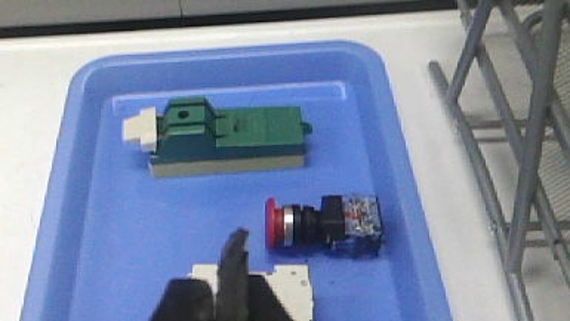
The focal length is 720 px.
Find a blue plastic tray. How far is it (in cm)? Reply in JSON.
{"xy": [122, 232], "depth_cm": 52.5}
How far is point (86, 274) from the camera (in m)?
0.503
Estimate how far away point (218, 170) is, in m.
0.552
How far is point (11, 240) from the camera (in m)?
0.534
